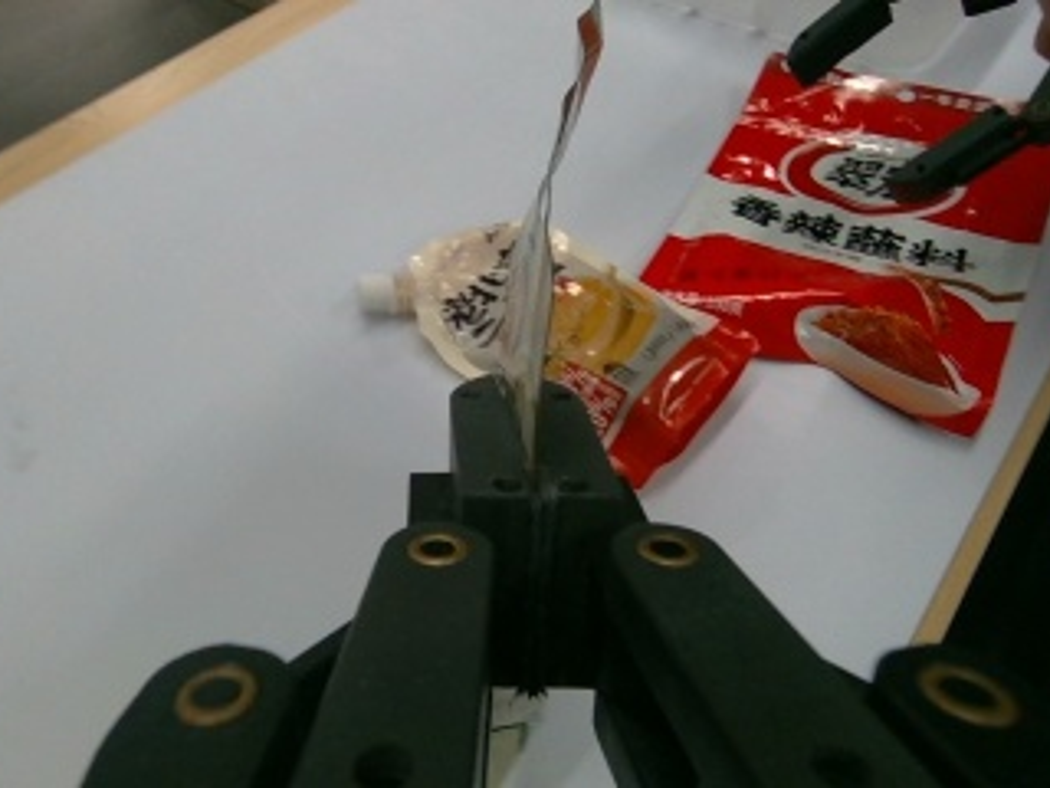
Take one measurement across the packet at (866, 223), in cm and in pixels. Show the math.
True span ≈ 15.9 cm
Opposite edges: (712, 162), (1026, 288)
Apparent span = sqrt((1026 - 712)^2 + (288 - 162)^2) = 338 px
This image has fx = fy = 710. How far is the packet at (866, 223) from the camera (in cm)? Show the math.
Depth = focal length * true span / apparent span = 710 * 15.9 / 338 = 33.4 cm
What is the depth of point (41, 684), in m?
0.258
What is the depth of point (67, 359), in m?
0.350
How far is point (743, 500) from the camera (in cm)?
28.0
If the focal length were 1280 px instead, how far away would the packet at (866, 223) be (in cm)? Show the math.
Depth = focal length * true span / apparent span = 1280 * 15.9 / 338 = 60.2 cm
